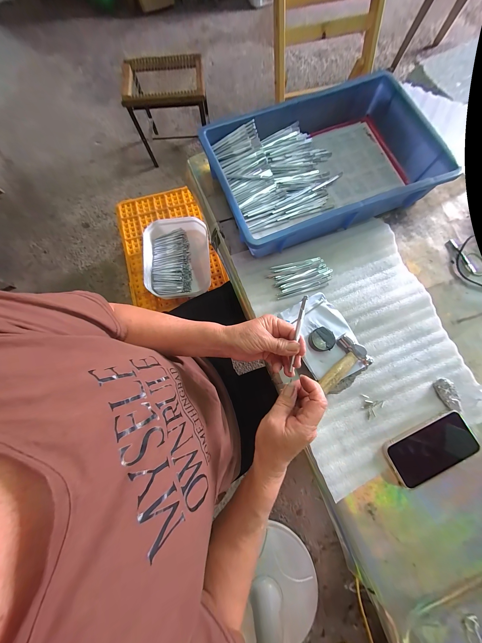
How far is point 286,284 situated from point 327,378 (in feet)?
0.640

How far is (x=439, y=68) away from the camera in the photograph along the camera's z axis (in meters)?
0.451

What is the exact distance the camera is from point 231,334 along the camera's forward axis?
0.293 meters

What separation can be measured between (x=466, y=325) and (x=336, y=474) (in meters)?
0.378

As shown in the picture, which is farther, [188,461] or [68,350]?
[188,461]

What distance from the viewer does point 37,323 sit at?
0.659ft

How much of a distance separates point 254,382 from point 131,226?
0.759 metres

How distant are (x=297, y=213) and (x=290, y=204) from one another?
2.6 cm

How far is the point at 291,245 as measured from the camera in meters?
0.447

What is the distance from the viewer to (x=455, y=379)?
38.5 cm

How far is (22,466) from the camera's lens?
0.434 ft

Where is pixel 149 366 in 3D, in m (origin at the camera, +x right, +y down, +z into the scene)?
(-0.111, 0.055, 0.259)

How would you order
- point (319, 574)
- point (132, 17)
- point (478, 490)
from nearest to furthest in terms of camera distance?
point (478, 490) → point (319, 574) → point (132, 17)

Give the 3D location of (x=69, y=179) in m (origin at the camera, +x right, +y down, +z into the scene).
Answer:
(-1.110, -0.921, 1.370)

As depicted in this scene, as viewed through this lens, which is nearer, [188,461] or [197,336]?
[188,461]

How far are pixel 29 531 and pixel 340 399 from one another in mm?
404

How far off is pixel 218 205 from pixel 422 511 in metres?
0.702

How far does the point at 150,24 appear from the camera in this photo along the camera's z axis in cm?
159.9

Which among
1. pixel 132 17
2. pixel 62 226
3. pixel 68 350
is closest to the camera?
pixel 68 350

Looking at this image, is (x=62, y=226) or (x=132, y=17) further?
(x=132, y=17)

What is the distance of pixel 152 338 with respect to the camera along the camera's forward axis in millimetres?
315

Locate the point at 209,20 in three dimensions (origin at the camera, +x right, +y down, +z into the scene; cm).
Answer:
(-21.9, -209.5, 147.4)

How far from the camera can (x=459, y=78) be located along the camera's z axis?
444mm
